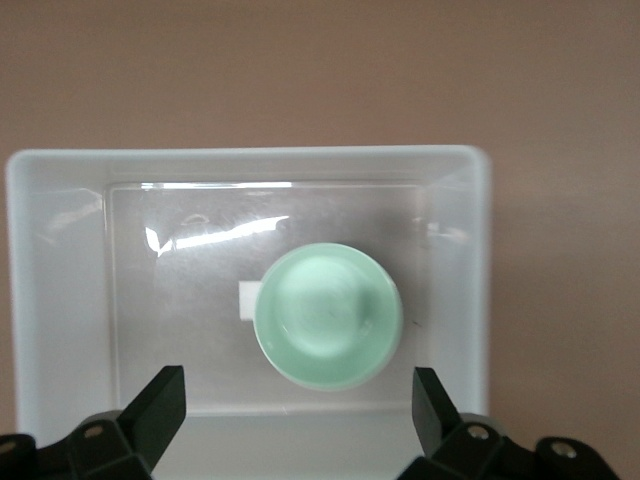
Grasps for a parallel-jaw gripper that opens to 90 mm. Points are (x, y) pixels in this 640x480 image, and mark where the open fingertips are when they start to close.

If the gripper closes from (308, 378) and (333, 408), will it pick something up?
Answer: No

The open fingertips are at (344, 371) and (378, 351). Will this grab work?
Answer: No

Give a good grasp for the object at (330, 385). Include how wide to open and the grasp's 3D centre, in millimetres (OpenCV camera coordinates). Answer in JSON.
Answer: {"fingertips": [[245, 319], [280, 315]], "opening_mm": 32, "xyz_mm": [-55, 67, 354]}

